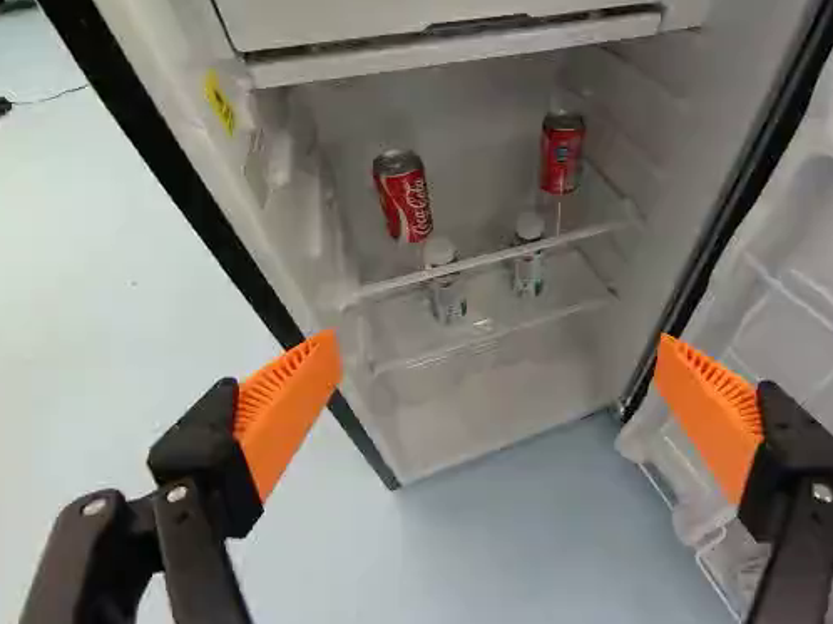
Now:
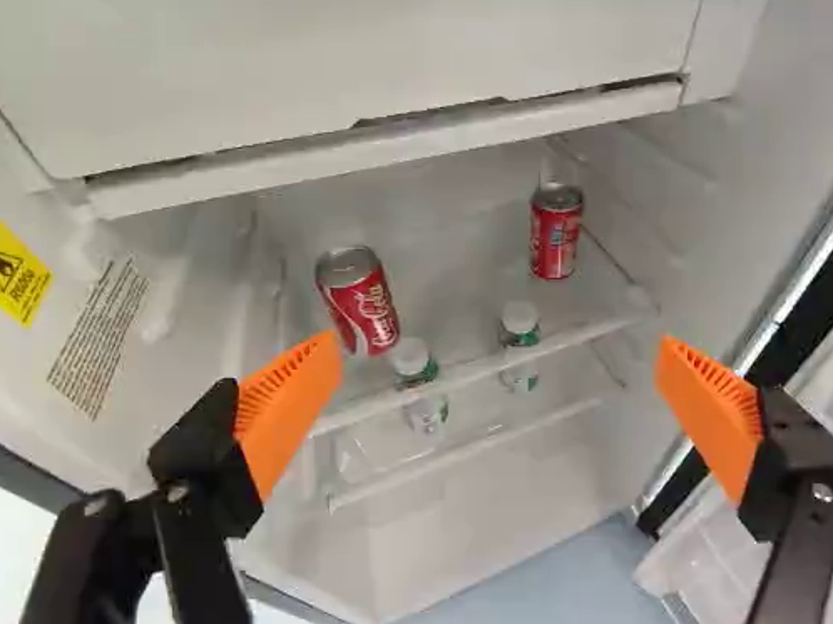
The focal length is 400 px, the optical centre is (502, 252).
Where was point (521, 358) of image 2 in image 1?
[528, 250]
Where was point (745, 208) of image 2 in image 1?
[708, 116]
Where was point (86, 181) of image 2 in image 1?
[245, 57]
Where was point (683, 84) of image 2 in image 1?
[661, 14]
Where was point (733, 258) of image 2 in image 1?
[699, 160]
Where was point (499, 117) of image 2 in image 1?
[525, 31]
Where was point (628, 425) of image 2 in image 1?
[616, 327]
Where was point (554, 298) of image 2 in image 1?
[558, 214]
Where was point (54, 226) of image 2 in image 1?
[231, 86]
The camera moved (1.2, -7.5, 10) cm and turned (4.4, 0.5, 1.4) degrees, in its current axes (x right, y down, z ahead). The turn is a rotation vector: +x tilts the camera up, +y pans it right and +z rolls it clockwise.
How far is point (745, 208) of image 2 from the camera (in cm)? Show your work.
Same point in image 1: (708, 116)
Lens distortion: small
With the camera's turn undone = (708, 116) rotated by (-4.4, -0.5, -1.4) degrees = (696, 145)
Disparity in y = 145 - 208 = -63 px
Pixels from centre = 145 - 252 = -107 px
Depth = (focal length × move down - pixels from centre × move ahead) / disparity = (400 × (-7.5) - (-107) × 10) / (-63) = (-3000 - (-1070)) / (-63) = -1930 / (-63) = 30.6 cm
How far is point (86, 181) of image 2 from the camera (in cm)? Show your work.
Same point in image 1: (245, 57)
Lens distortion: too large to triangulate
Estimated depth ≈ 18.3 cm
